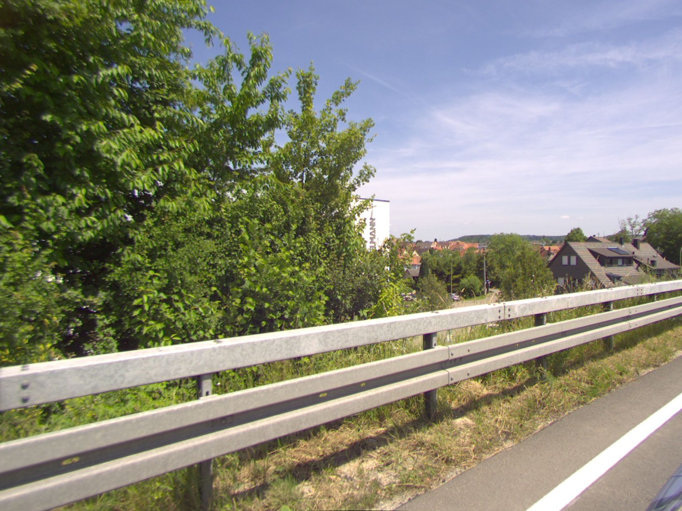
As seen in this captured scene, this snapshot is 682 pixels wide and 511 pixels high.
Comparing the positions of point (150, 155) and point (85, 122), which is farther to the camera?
point (150, 155)

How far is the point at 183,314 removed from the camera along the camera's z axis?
5475 mm

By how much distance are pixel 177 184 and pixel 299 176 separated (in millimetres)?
2318

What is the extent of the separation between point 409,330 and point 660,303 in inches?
1849

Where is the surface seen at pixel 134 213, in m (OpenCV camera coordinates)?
(-3.32, -0.65, 6.93)

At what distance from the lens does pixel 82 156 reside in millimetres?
5457

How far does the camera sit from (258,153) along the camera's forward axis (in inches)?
276

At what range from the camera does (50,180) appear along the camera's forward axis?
17.0 feet

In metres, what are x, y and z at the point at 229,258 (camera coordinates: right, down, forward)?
(-1.64, 0.04, 6.34)

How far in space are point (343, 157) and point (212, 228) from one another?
8.57 feet

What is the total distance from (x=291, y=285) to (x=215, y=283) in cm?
116

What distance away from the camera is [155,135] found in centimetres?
576

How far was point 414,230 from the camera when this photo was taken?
7.81 m

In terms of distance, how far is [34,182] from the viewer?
491 centimetres

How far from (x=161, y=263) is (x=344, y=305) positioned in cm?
291

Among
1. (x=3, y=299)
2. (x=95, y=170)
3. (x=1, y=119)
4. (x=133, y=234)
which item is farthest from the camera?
(x=133, y=234)

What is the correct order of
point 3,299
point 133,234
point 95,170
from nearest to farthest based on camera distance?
point 3,299 < point 95,170 < point 133,234

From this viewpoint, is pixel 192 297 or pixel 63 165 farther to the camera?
pixel 192 297

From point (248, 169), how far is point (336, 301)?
2834mm

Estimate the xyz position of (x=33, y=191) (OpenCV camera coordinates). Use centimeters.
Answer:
(-371, -74, 526)

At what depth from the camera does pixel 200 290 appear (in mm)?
5725

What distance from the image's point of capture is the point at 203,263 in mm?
6523
